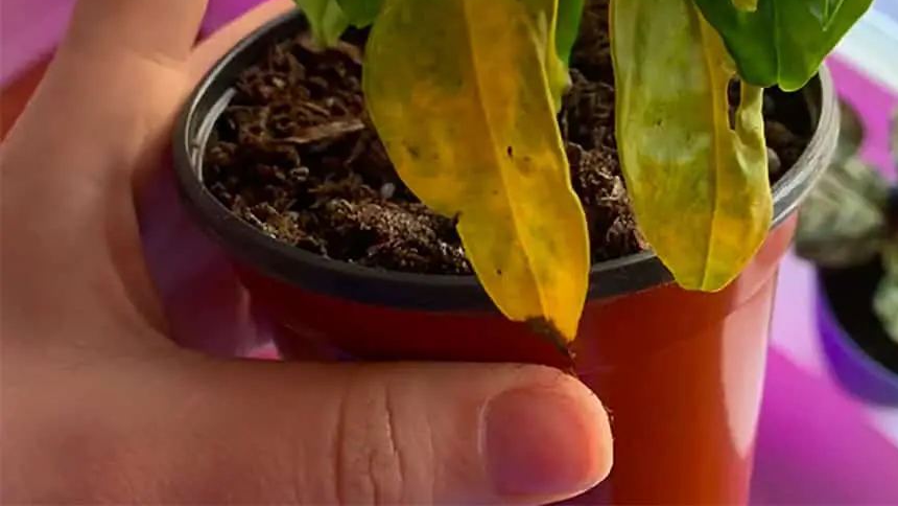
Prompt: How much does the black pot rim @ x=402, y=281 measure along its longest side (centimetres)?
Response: 9.9 centimetres end to end.

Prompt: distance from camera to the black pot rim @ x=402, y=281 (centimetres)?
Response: The depth is 30.1 centimetres.

